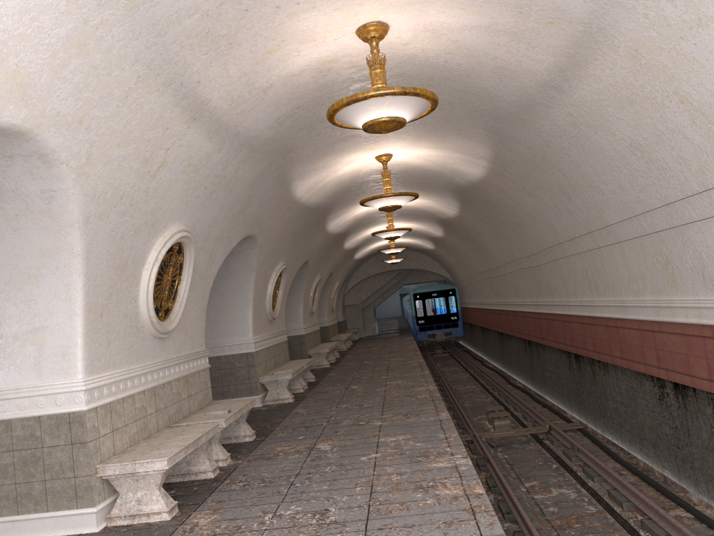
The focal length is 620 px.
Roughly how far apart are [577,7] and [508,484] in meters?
5.77

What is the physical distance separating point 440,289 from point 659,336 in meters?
20.5

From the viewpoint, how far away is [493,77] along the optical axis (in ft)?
21.3

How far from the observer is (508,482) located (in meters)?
8.01

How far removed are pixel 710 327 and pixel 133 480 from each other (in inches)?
214

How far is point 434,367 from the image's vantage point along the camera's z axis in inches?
856

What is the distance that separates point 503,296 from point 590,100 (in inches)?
457

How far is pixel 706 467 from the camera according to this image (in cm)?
659

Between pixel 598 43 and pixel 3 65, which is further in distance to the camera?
pixel 598 43

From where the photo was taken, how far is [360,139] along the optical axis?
9.13 meters

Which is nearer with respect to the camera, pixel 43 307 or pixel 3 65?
pixel 3 65

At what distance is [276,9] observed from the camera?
477 cm

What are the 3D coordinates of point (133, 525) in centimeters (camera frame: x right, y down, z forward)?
(-182, 209, 502)

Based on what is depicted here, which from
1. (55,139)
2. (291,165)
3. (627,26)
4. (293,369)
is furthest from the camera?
(293,369)

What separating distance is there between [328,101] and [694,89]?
12.6 feet

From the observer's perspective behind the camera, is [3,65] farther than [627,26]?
No

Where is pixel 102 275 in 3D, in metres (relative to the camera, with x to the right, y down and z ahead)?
(-2.20, 0.06, 5.35)

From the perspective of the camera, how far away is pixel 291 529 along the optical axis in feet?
14.8

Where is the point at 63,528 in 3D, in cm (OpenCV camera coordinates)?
(-238, 211, 501)

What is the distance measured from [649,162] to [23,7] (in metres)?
5.33

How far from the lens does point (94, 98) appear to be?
418 centimetres

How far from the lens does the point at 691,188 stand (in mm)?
5552

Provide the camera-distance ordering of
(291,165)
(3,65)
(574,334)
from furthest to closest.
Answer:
(574,334) → (291,165) → (3,65)
